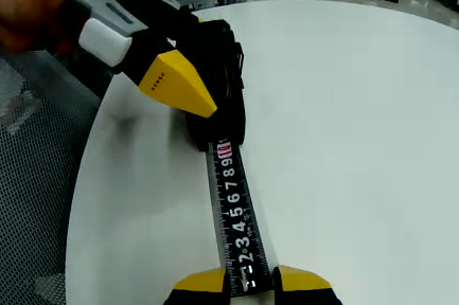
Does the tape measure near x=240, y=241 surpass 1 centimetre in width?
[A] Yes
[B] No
A

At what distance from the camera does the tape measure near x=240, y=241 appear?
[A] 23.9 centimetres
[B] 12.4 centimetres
B

